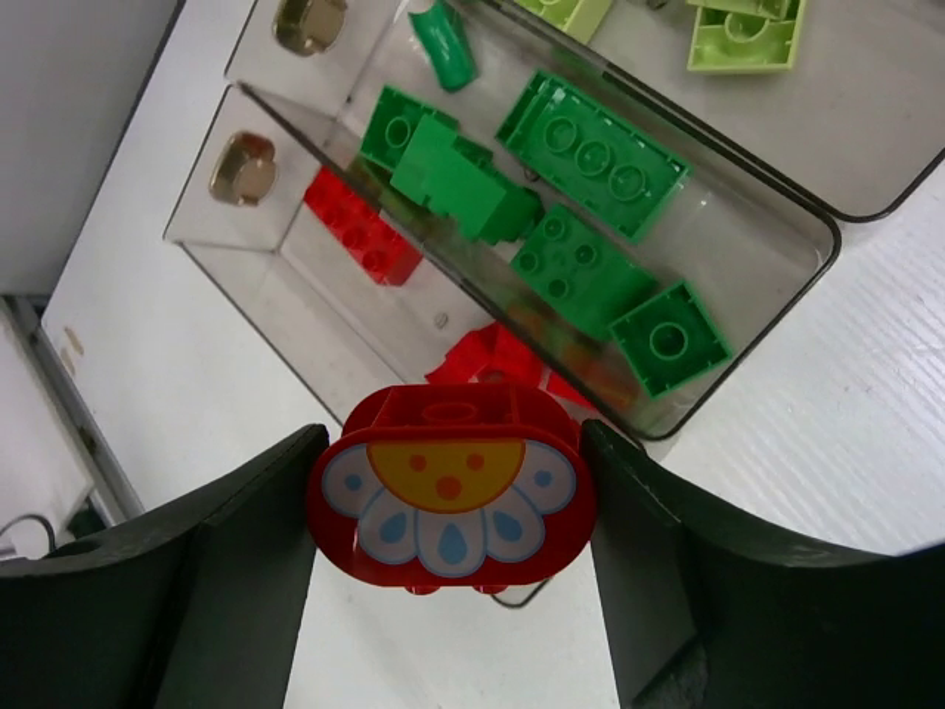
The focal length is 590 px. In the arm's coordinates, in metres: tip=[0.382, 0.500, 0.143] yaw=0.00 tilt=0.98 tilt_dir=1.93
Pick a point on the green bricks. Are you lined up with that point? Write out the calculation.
Green bricks: at (591, 149)
Spot straight below the gripper: (455, 434)
Offset right in the picture ≈ 0.014 m
Offset up in the picture ≈ 0.095 m
Picture right, in the arm's axes = (cos(yaw), sin(yaw)) = (cos(0.00), sin(0.00)) = (1.000, 0.000)
Picture up, in the arm's axes = (-sin(yaw), cos(yaw)) = (0.000, 1.000)
Move = offset right × picture right + offset up × picture up = 0.014 × (1.000, 0.000) + 0.095 × (0.000, 1.000) = (0.014, 0.095) m
Target = tip + move = (0.382, 0.500) + (0.014, 0.095) = (0.396, 0.595) m
Length of the move = √(0.014² + 0.095²) = 0.096 m
Lined up (within 0.02 m)? 0.096 ≥ 0.02, so no
